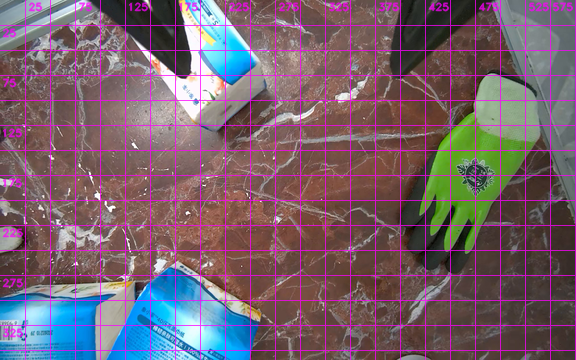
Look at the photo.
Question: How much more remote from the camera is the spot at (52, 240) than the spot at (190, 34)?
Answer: about 0.080 meters

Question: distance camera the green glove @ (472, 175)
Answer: about 0.254 meters

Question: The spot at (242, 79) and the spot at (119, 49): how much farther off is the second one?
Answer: about 0.061 meters

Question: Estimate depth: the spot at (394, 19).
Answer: about 0.270 meters

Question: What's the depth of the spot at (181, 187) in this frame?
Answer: about 0.278 meters

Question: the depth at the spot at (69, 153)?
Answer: about 0.279 meters

